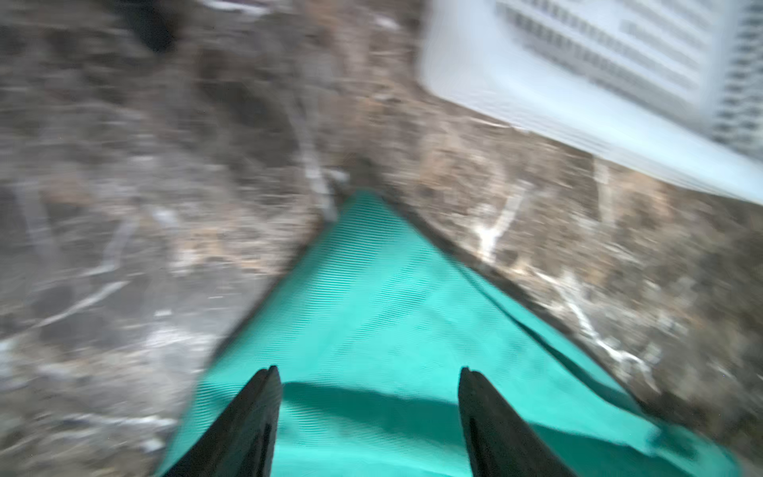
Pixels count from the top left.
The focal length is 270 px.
What's the along-axis gap between the gripper tips and the teal cloth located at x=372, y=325, in metres?
=> ~0.067 m
